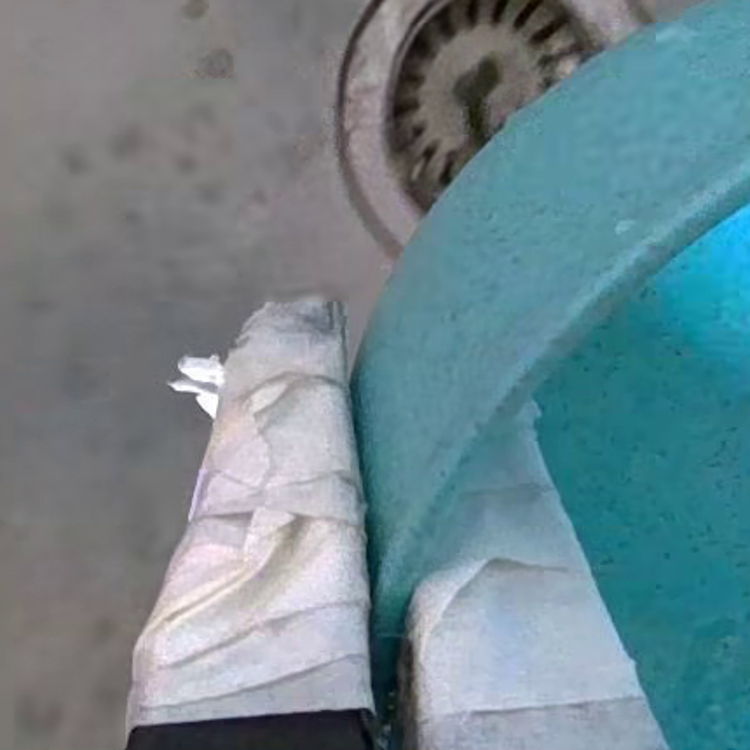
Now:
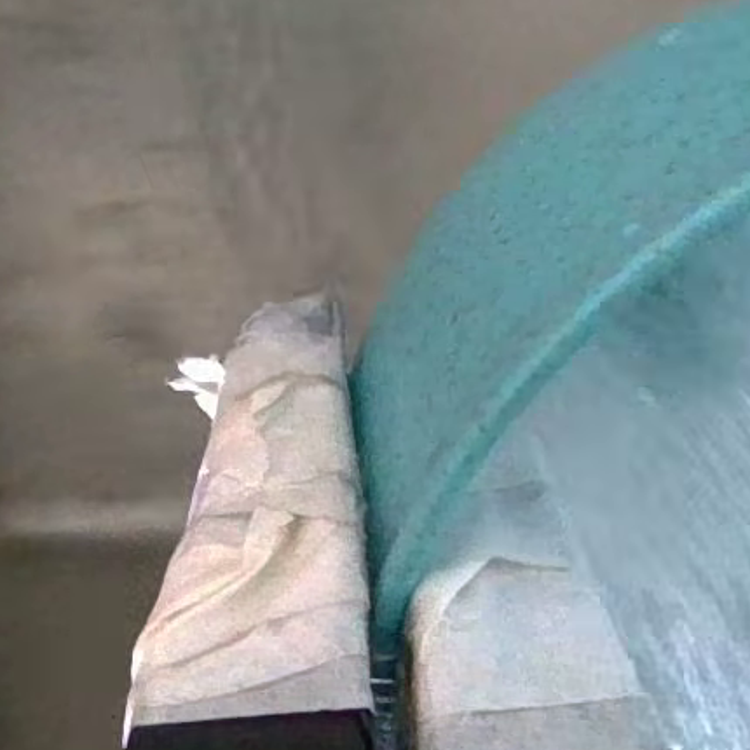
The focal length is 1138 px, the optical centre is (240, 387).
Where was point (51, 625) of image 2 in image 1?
out of view
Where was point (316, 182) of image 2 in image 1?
[109, 587]
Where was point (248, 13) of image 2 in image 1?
[41, 434]
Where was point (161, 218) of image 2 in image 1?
out of view
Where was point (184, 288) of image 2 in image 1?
out of view
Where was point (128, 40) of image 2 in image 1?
out of view
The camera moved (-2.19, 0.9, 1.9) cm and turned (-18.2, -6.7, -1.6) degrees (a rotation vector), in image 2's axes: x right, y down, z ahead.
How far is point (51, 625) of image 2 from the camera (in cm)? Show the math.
In image 1: out of view, so can't triangulate
Depth by eye ≈ 33.4 cm
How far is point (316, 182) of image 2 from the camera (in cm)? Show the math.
In image 1: (109, 587)
Lens distortion: small
Corrected for the turn = (109, 587) rotated by (18.2, 6.7, 1.6) degrees = (244, 220)
Disparity in x = 244 − 316 = -72 px
Pixels from centre = 244 − 240 = 4 px
Depth = (focal length × move right − pixels from centre × move ahead) / disparity = (1138 × (-2.19) − 4 × 1.9) / (-72) = (-2492.22 − 7.6) / (-72) = -2499.82 / (-72) = 34.7 cm
